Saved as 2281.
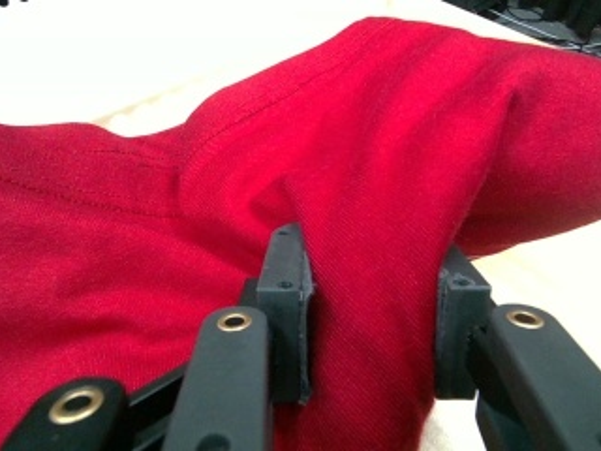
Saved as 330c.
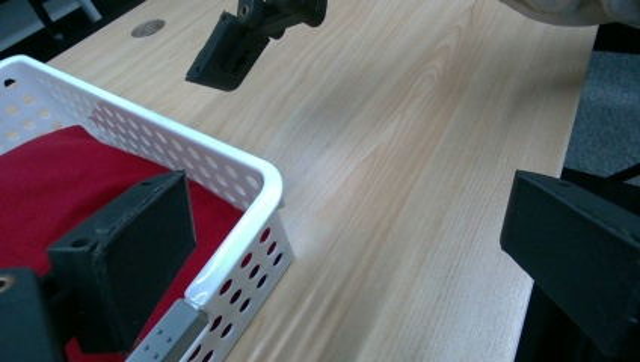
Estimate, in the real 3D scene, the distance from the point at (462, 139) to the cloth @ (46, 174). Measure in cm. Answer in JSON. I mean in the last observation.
{"answer_cm": 29.8}

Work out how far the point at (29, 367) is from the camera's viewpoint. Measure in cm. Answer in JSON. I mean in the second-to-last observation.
{"answer_cm": 9.7}

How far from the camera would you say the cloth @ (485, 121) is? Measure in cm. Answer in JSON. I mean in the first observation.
{"answer_cm": 8.5}

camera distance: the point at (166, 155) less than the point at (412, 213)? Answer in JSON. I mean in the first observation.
{"answer": false}

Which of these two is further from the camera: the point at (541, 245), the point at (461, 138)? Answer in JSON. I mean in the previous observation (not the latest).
{"answer": "point at (541, 245)"}

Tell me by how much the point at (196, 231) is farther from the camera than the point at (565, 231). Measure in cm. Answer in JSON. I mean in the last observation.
{"answer_cm": 12.2}

